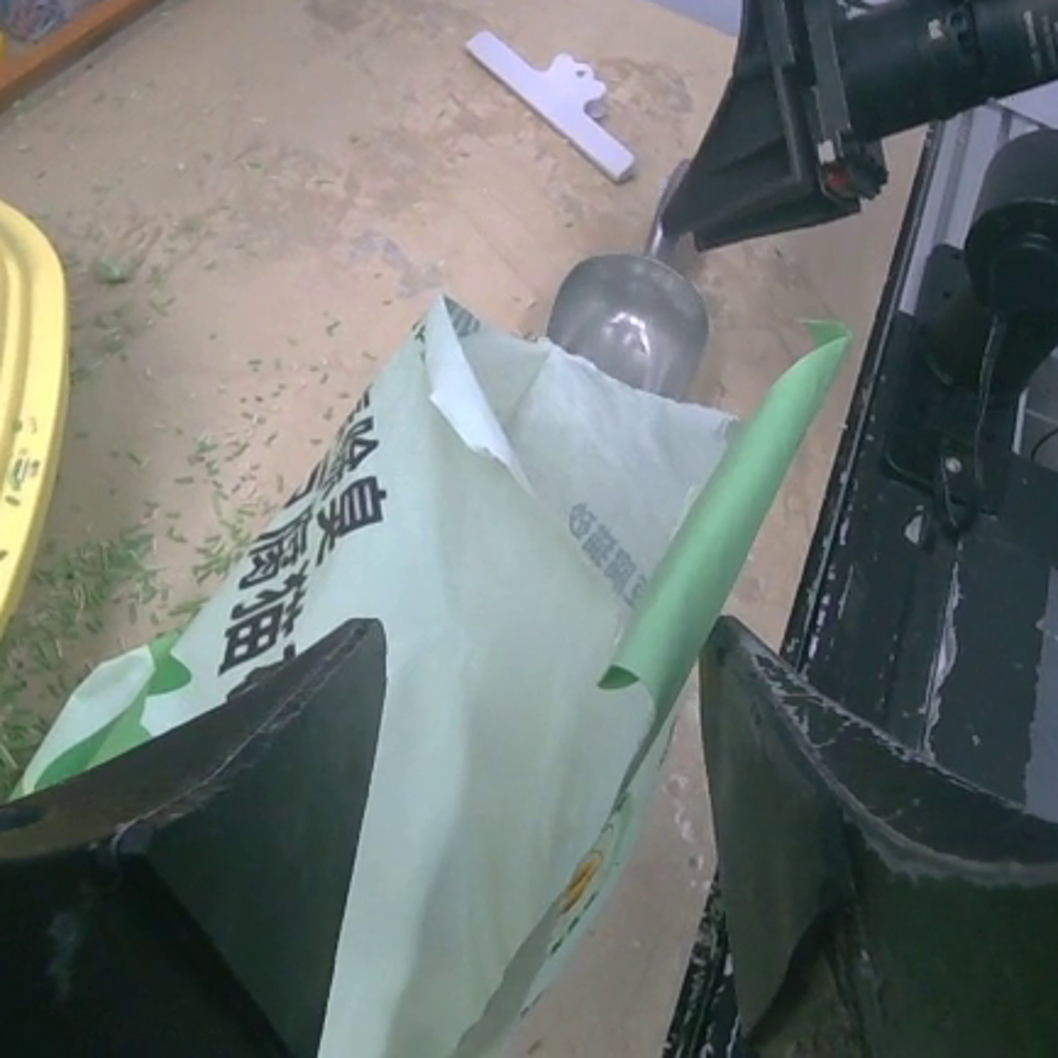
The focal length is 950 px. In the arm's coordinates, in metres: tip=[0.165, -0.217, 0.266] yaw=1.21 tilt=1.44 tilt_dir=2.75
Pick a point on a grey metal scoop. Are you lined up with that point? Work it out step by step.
Grey metal scoop: at (626, 311)
Going straight down, the gripper lands at: (491, 770)
Gap right in the image ≈ 0.071 m
Gap up in the image ≈ 0.280 m
Image right, in the arm's axes = (cos(yaw), sin(yaw)) = (cos(1.21), sin(1.21)) = (0.353, 0.936)
Image up, in the arm's axes = (-sin(yaw), cos(yaw)) = (-0.936, 0.353)
Move = gap right × image right + gap up × image up = 0.071 × (0.353, 0.936) + 0.280 × (-0.936, 0.353) = (-0.237, 0.165) m
New position = tip + move = (0.165, -0.217) + (-0.237, 0.165) = (-0.072, -0.052) m
Distance to move = √((-0.237)² + 0.165²) = 0.289 m
Lined up (within 0.02 m)? 0.289 ≥ 0.02, so no
